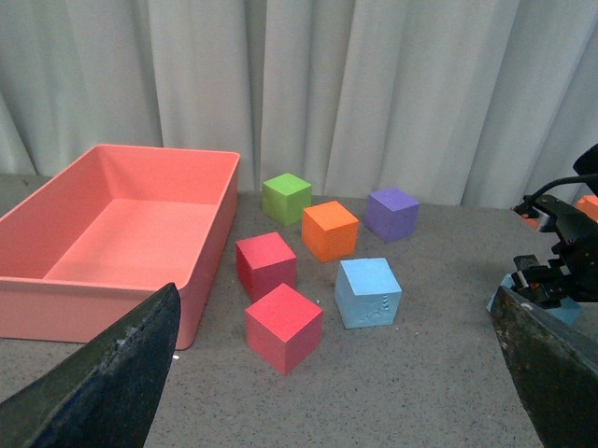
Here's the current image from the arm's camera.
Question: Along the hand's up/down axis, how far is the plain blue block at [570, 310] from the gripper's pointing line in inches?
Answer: Down by 8.4 inches.

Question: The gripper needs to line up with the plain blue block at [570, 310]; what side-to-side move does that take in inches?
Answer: Right by 11.3 inches.

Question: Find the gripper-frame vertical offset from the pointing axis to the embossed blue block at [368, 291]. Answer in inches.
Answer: Down by 8.1 inches.

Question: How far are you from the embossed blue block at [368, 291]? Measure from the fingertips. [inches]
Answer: 13.1 inches.

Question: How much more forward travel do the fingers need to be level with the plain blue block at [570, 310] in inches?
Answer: 8.9 inches.

